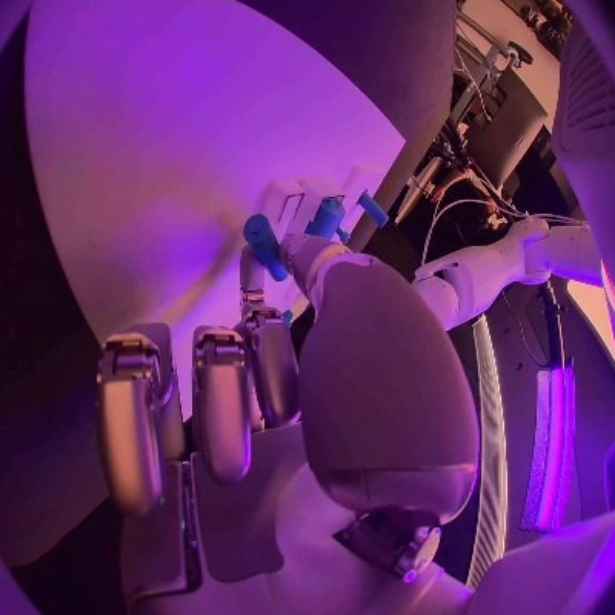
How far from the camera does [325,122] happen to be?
0.370 feet

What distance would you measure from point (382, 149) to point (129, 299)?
268mm

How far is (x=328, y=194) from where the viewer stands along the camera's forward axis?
0.469ft

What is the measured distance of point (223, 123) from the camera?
0.066 m

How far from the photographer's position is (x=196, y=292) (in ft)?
0.397

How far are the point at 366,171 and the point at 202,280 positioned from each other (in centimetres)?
19.3

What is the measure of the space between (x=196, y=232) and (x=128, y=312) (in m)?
0.048

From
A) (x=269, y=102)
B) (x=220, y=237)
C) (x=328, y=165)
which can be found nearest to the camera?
(x=269, y=102)

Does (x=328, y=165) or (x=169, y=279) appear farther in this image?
(x=328, y=165)

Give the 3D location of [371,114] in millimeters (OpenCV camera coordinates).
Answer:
(57, -133, 146)

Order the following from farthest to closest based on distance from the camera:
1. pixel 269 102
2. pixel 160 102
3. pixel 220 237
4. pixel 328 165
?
1. pixel 328 165
2. pixel 220 237
3. pixel 269 102
4. pixel 160 102

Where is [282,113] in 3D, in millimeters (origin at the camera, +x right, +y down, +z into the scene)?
(-11, -77, 85)

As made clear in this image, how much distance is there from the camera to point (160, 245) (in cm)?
7.7

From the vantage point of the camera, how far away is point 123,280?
0.225ft

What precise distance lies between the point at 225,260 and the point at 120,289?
0.221 ft

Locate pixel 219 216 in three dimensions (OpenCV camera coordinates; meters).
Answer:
(-0.046, -0.038, 0.098)

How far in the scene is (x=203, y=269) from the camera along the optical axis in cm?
11.4

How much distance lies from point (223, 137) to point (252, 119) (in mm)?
16

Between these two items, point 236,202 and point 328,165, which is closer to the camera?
point 236,202

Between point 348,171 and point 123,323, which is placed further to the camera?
point 348,171

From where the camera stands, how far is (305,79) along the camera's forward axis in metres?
0.079

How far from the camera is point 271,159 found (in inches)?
3.99

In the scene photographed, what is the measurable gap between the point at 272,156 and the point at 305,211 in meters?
0.045
